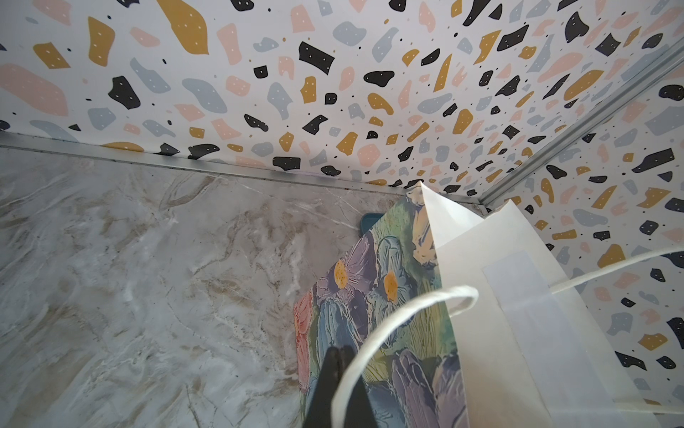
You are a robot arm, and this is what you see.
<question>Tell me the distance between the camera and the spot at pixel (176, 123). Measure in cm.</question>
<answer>Roughly 37.1 cm from the viewpoint.</answer>
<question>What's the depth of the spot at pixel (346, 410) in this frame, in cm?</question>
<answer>The camera is 6.4 cm from the spot at pixel (346, 410).</answer>
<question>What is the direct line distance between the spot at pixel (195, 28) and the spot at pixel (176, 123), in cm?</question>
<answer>Around 13.9 cm.</answer>
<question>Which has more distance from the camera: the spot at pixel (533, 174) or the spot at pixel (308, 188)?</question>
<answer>I think the spot at pixel (533, 174).</answer>
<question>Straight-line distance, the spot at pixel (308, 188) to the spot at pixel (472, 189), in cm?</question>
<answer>55.2 cm</answer>
